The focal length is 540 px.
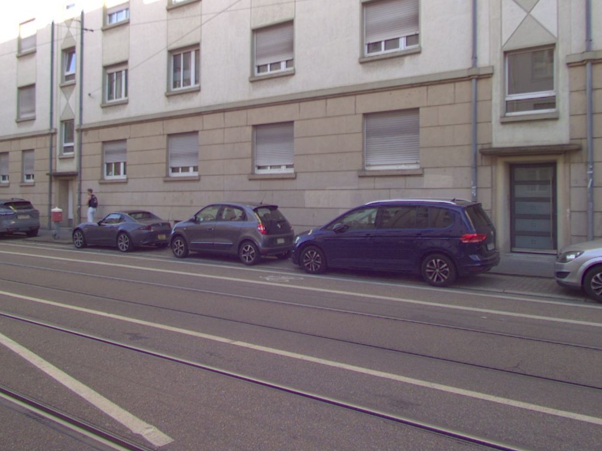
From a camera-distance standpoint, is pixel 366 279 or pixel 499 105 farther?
pixel 499 105

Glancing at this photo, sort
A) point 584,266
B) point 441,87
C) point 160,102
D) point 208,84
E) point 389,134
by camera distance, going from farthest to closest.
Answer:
point 160,102 → point 208,84 → point 389,134 → point 441,87 → point 584,266

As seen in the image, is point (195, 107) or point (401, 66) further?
point (195, 107)

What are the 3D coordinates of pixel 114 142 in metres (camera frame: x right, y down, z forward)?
(-7.99, -3.44, 22.27)

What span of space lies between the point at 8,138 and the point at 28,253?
13.8 metres

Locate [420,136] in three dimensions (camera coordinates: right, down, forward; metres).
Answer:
(3.21, -2.36, 14.88)

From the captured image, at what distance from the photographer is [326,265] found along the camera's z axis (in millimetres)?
12029

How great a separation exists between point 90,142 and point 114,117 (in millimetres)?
1842

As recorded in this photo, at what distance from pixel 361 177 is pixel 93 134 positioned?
1307 cm

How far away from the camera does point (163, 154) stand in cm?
2036

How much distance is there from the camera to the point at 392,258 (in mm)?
11113

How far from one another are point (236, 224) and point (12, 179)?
18.6 metres

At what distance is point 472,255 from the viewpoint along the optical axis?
10458 mm

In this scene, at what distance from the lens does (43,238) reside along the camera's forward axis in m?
21.5

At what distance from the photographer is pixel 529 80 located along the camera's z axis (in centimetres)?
1653

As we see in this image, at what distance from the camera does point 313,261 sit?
39.7 ft

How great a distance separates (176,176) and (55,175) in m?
7.31

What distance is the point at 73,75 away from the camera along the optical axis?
78.4 feet

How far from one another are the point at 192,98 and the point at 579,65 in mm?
12368

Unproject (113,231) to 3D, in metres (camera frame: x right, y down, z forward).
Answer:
(-5.81, 0.20, 16.26)

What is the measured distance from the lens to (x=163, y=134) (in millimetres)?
20350

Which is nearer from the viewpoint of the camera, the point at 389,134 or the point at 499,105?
the point at 499,105

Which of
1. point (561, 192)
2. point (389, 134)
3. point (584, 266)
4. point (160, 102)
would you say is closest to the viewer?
point (584, 266)
